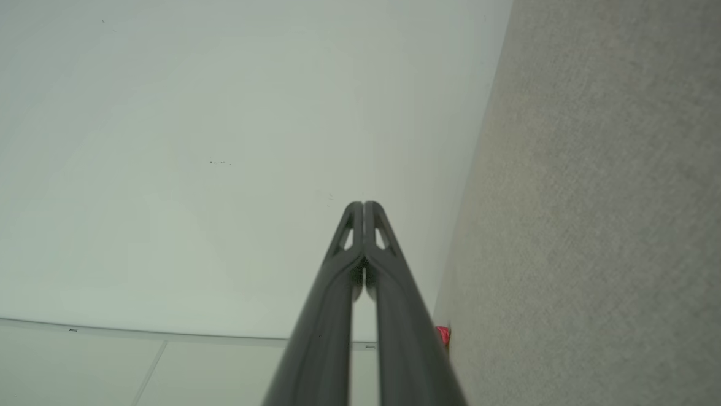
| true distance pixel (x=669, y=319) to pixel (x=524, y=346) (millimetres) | 134 |
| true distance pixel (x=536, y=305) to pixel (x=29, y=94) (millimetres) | 895 |
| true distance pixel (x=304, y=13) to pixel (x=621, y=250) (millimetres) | 531 |
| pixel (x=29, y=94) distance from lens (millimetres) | 547 |
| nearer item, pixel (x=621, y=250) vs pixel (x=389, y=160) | pixel (x=621, y=250) |
